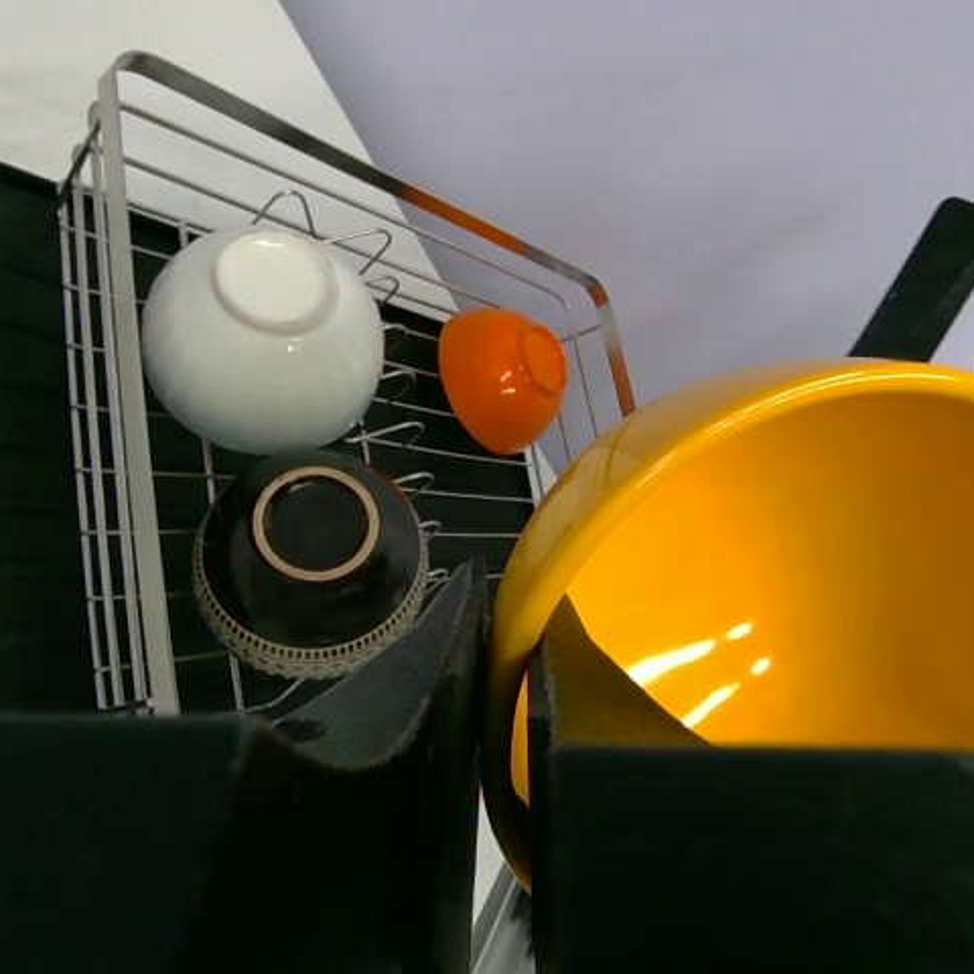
Give the depth of the smaller deep orange bowl @ <504, 378> relative to the camera.
[1] 22 inches [2] 11 inches
Answer: 1
Give the depth of the white bowl @ <262, 333> relative to the camera.
[1] 3 inches [2] 14 inches [3] 7 inches
Answer: 2
Give the depth of the yellow-orange bowl @ <853, 589> relative to the camera.
[1] 4 inches [2] 7 inches
Answer: 2
Give the depth of the dish rack relative to the camera.
[1] 20 inches [2] 12 inches [3] 7 inches
Answer: 2
Give the depth of the dark ribbed bowl @ <317, 559> relative to the camera.
[1] 13 inches [2] 54 inches [3] 7 inches [4] 27 inches
Answer: 1
What's the actual width across the smaller deep orange bowl @ <504, 378>?
[1] 2 inches [2] 4 inches
Answer: 2
Measure the dish rack @ <120, 305> to the yellow-orange bowl @ <853, 589>, straight line.
[1] 11 inches [2] 18 inches
Answer: 1
